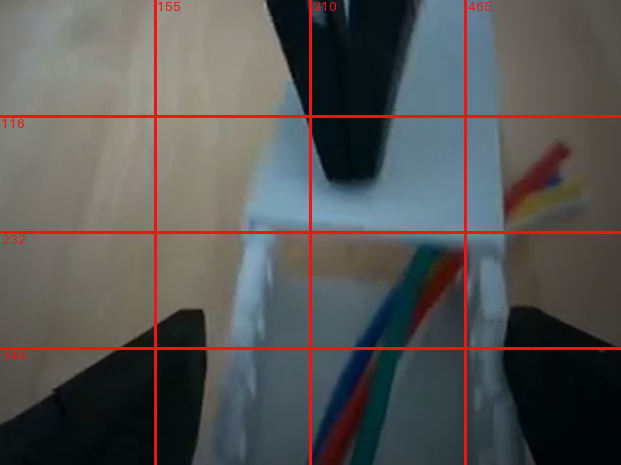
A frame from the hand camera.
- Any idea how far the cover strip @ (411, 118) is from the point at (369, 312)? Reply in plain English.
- The point at (369, 312) lies at a distance from the cover strip @ (411, 118) of about 50 mm.
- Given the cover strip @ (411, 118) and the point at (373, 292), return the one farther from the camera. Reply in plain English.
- Of the cover strip @ (411, 118) and the point at (373, 292), the one sitting further away is the point at (373, 292).
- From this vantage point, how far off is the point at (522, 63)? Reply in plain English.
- The camera sees the point at (522, 63) at a depth of 229 mm.
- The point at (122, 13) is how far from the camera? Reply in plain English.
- From the viewpoint of this photo, the point at (122, 13) is 256 mm away.
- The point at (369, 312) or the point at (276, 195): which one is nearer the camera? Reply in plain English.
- Of the two, the point at (369, 312) and the point at (276, 195), the one nearest the camera is the point at (276, 195).
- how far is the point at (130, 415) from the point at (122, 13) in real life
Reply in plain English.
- Measured in 3D, the distance from the point at (122, 13) to the point at (130, 415) is 219 mm.
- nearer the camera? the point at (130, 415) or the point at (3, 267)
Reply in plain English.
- Looking at the point at (130, 415) and the point at (3, 267), what sits nearer the lens is the point at (130, 415).
